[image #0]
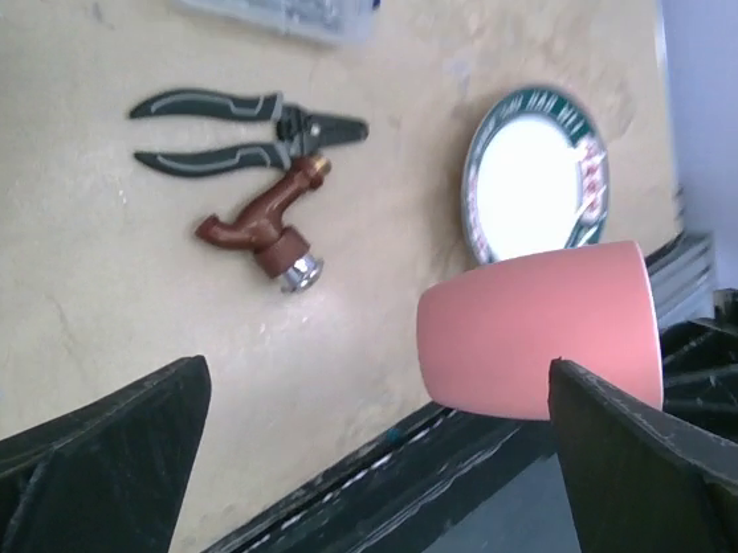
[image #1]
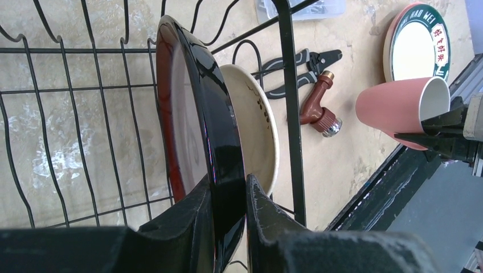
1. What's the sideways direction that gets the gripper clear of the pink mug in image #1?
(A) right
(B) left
(B) left
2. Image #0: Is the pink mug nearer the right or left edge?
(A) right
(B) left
(A) right
